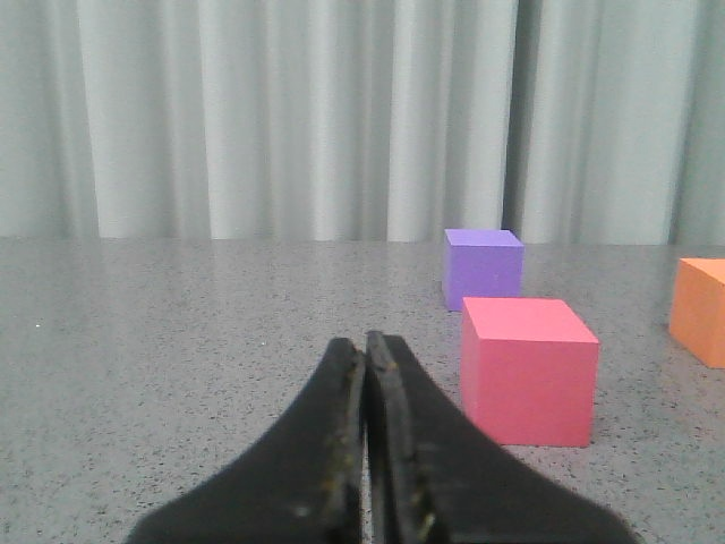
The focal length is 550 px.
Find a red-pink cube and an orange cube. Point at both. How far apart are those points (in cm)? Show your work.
Red-pink cube: at (529, 354), depth ~ 27.8 cm
Orange cube: at (698, 300), depth ~ 39.4 cm
Difference in the image plane ~ 15.3 cm
Depth difference = 39.4 - 27.8 = 11.6 cm
Total distance = sqrt(difference in the image plane**2 + depth difference**2) = sqrt(15.3**2 + 11.6**2) = 19.2 cm
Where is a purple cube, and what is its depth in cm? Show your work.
Pixel: (484, 260)
Edges: (444, 269), (521, 269)
Size in pixels = 521 - 444 = 77 px
True size ~ 6.4 cm
Depth = focal length * true size / size in pixels = 550 * 6.4 / 77 = 45.7 cm
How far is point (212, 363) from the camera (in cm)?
38.1
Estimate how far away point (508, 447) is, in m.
0.29
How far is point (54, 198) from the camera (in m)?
0.74
